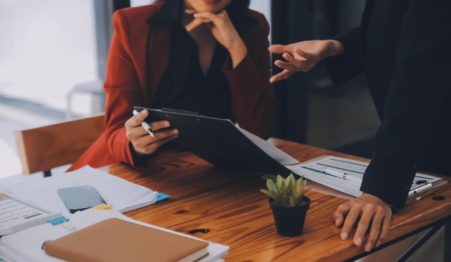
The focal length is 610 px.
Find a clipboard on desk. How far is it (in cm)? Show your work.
Pixel: (224, 142)
Edges: (134, 108), (291, 172)
Size in the image = √((291 - 134)² + (172 - 108)²) = 170 px
Physical size ≈ 30.6 cm
Distance = focal length · physical size / size in the image = 610 · 30.6 / 170 = 109.8 cm
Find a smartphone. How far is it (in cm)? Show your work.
Pixel: (80, 198)
Edges: (59, 196), (104, 200)
Size in the image = √((104 - 59)² + (200 - 196)²) = 45 px
Physical size ≈ 7.9 cm
Distance = focal length · physical size / size in the image = 610 · 7.9 / 45 = 107.1 cm
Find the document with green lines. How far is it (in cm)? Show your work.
Pixel: (343, 169)
Edges: (286, 166), (440, 178)
Size in the image = √((440 - 286)² + (178 - 166)²) = 154 px
Physical size ≈ 29.6 cm
Distance = focal length · physical size / size in the image = 610 · 29.6 / 154 = 117.2 cm
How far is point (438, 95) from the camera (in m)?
0.997
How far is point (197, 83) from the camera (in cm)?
154.1
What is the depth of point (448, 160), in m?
1.212
